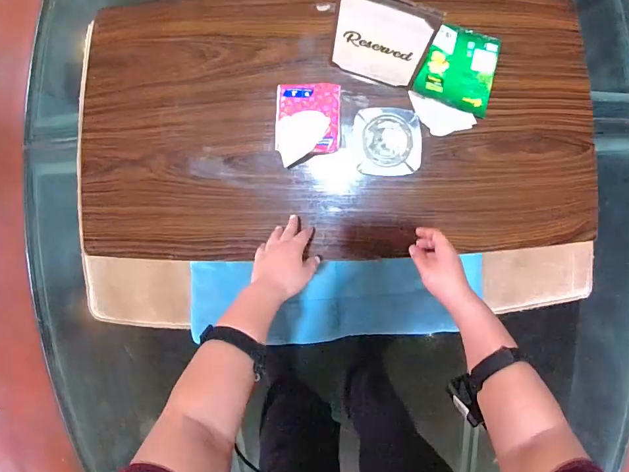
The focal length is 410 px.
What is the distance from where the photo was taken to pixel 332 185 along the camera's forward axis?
656mm

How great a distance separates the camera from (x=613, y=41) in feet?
3.216

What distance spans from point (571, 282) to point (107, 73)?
4.229 ft

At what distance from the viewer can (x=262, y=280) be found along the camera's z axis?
1.666ft

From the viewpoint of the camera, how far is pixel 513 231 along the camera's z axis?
633 mm

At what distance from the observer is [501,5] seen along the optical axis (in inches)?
22.66

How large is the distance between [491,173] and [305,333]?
0.618 meters

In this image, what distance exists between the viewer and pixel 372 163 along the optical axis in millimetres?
641

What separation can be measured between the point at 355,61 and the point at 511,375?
0.494 metres

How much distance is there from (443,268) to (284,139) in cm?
29.5

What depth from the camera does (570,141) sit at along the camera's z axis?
60.1cm

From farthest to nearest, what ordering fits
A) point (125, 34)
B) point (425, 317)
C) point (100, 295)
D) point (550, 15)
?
point (100, 295)
point (425, 317)
point (125, 34)
point (550, 15)

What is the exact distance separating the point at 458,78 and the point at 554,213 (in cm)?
29.3

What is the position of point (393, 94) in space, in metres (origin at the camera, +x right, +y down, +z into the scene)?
(0.129, -0.234, 0.632)

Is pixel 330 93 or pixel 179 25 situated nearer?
pixel 330 93

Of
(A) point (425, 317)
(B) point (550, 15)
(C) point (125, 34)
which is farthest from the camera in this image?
(A) point (425, 317)

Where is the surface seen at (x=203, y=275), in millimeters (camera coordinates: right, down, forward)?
(-276, 103, 984)

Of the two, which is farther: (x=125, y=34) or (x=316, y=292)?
(x=316, y=292)

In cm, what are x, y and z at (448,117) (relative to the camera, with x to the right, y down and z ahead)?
(22.1, -19.4, 62.0)

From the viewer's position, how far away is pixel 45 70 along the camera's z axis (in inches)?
41.79

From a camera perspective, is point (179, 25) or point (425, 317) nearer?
point (179, 25)

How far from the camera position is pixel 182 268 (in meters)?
1.115

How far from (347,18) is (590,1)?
1198mm
